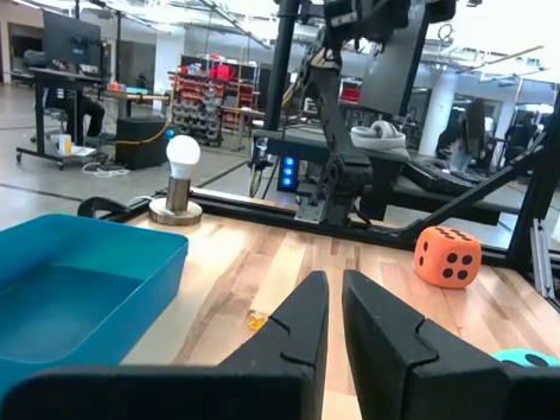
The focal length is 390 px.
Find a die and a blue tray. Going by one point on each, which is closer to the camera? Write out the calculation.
Die: at (449, 250), depth ≈ 59.4 cm
Blue tray: at (45, 297), depth ≈ 41.4 cm
Compare the depths: 41.4 < 59.4
Answer: blue tray
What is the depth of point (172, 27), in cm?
466.6
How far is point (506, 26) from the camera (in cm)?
386.2
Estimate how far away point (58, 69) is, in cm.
362.2
